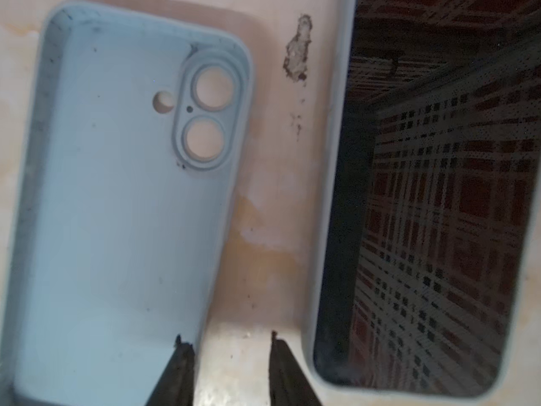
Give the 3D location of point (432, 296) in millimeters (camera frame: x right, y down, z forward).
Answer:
(57, 32, 112)

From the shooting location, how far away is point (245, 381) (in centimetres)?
11.4

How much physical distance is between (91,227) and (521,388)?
183 millimetres

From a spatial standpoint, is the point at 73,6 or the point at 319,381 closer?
the point at 73,6

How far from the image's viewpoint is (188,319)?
0.355ft

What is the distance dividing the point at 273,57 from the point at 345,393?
0.416 ft

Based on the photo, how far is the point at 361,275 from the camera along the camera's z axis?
10.7cm

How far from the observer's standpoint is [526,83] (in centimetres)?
10.9

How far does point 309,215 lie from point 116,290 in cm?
7.9

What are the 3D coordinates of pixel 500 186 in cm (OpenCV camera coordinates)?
(7.9, -0.5, 11.1)

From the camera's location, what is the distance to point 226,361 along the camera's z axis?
0.368ft

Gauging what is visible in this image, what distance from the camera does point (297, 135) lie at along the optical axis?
11.0 centimetres

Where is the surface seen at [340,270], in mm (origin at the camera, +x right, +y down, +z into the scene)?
(24, 23, 106)

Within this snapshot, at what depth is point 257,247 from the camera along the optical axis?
110mm

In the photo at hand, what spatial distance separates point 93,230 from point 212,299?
52 mm

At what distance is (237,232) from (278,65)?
60 millimetres

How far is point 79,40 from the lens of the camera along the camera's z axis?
9.5 centimetres

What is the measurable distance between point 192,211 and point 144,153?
27mm

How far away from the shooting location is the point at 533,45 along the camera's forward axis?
0.11 m
